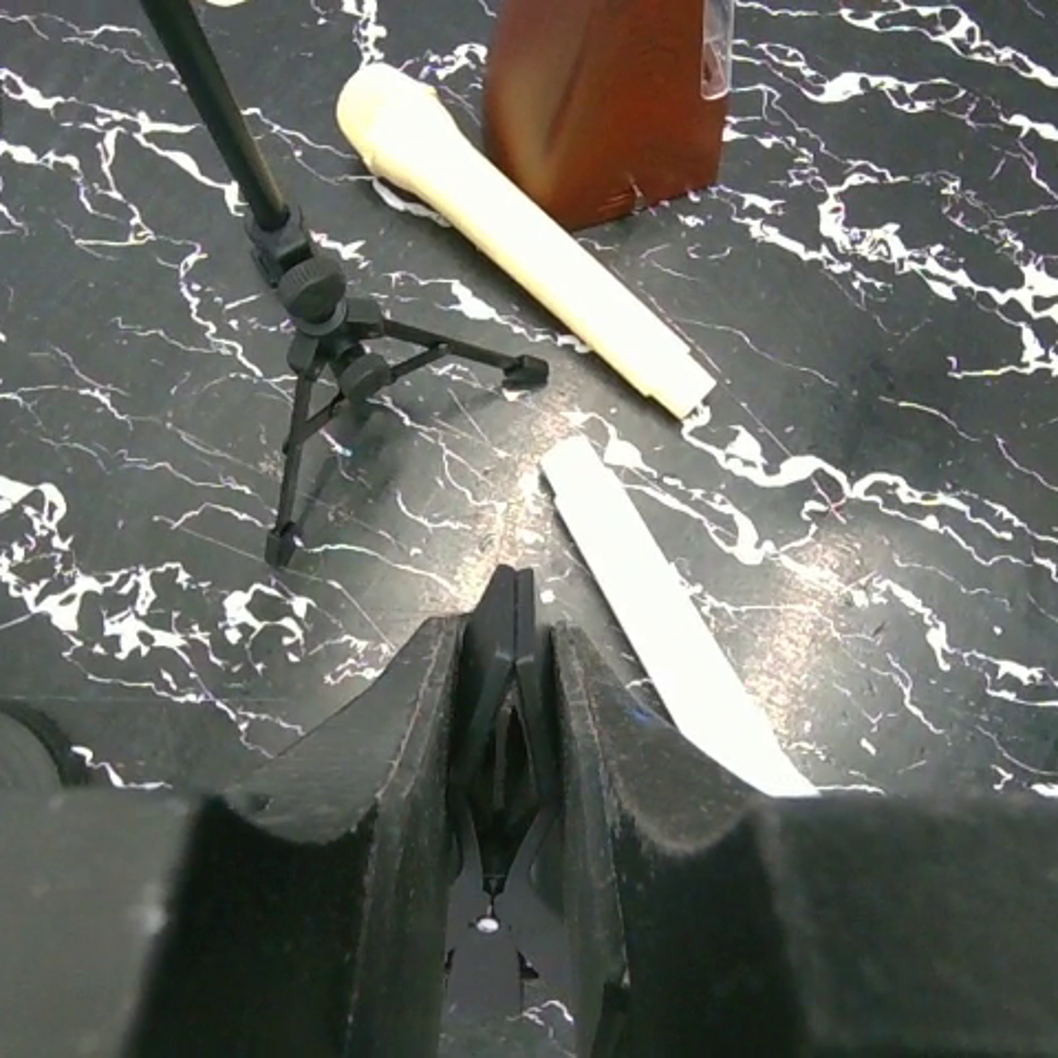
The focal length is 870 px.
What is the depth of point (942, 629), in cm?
41.4
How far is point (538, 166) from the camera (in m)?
0.409
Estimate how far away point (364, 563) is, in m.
0.417
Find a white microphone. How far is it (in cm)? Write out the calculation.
Location: (393, 120)
Edge pixels: (351, 78), (687, 415)
Span in the image = √((687 - 351)² + (415 - 78)²) = 476 px
Actual span ≈ 23.1 cm
Depth = focal length × actual span / span in the image = 870 × 23.1 / 476 = 42.2 cm
